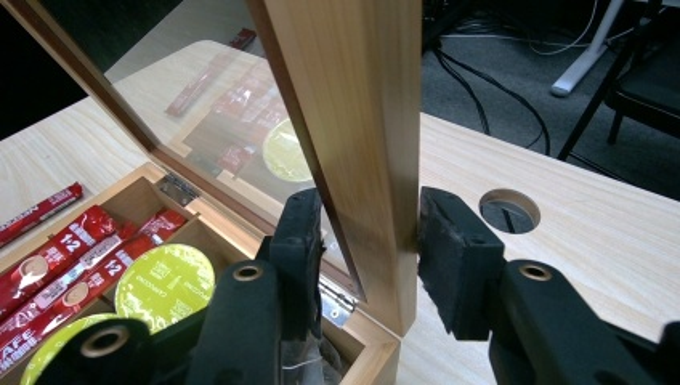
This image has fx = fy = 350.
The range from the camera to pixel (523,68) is 158 cm.
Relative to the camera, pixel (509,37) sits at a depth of 177 cm.
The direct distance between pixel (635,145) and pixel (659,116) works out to 60 cm.
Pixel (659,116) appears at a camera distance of 73 cm.
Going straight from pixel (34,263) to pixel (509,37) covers 205 cm.
